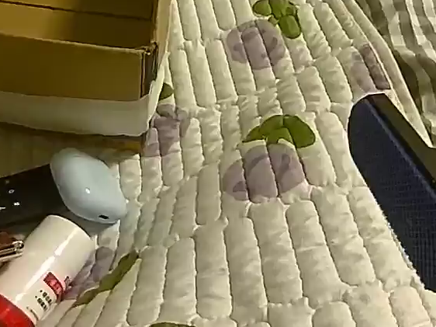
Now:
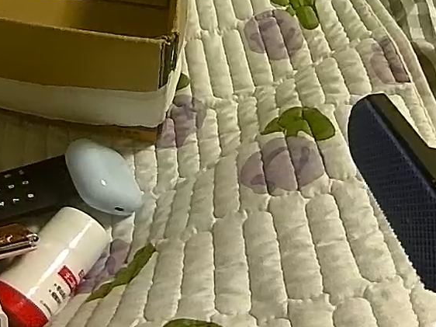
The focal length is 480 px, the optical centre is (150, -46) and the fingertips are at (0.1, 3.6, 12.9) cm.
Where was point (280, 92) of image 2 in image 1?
[262, 101]
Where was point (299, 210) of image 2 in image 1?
[279, 216]
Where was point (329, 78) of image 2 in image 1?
[310, 87]
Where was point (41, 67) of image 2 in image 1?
[26, 78]
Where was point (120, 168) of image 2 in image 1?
[104, 177]
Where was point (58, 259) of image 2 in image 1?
[44, 266]
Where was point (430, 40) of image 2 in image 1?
[412, 48]
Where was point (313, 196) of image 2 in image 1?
[293, 203]
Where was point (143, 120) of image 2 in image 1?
[126, 130]
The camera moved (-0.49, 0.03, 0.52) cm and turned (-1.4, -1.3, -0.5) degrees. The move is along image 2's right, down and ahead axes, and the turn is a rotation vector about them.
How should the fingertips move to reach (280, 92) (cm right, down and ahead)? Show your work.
In image 1: (262, 101)
Lens distortion: too large to triangulate
Estimated depth ~ 29.7 cm
Right of the camera ~ 8.5 cm
Down from the camera ~ 9.1 cm
From the fingertips = (right, down, depth) - fingertips = (8.5, 9.1, 29.7) - (0.1, 3.6, 12.9) = (8.4, 5.5, 16.8) cm
If I closed now, would that point be between the fingertips? no
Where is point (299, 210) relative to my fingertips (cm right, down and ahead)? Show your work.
In image 1: (279, 216)
Lens distortion: too large to triangulate
Estimated depth ~ 19.0 cm
Right of the camera ~ 6.8 cm
Down from the camera ~ 11.7 cm
From the fingertips = (right, down, depth) - fingertips = (6.8, 11.7, 19.0) - (0.1, 3.6, 12.9) = (6.7, 8.1, 6.1) cm
If I closed now, would that point be between the fingertips? no
